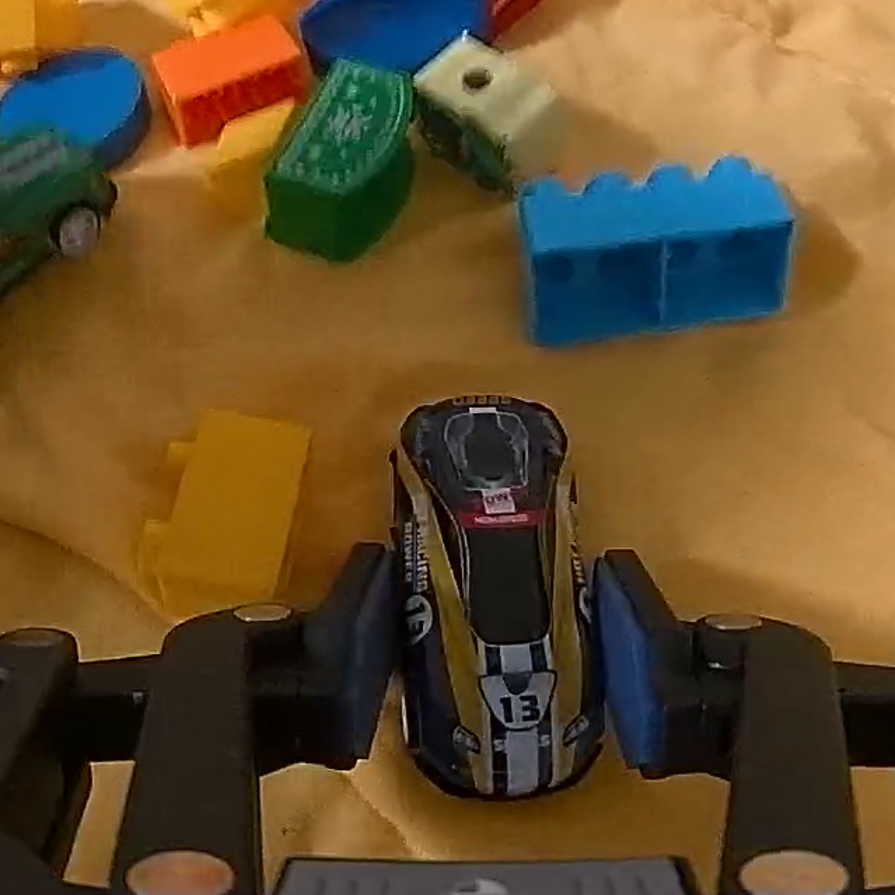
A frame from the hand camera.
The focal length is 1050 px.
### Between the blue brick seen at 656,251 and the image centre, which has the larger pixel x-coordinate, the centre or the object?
the object

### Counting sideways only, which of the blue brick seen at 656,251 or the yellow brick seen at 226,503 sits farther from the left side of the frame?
the blue brick

